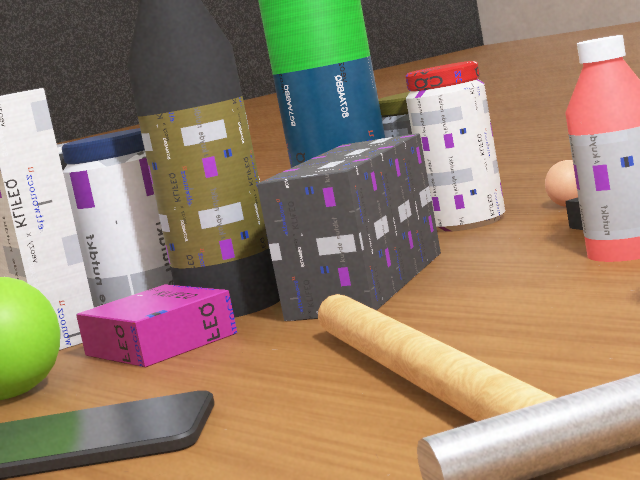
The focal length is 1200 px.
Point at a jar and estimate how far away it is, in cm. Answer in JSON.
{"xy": [456, 145], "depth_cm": 98.9}
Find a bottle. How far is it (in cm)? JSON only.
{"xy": [607, 150], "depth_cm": 78.0}
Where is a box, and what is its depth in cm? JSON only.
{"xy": [156, 324], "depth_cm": 75.9}
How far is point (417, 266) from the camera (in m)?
0.873
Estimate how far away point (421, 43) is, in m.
4.660
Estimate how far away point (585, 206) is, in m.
0.804
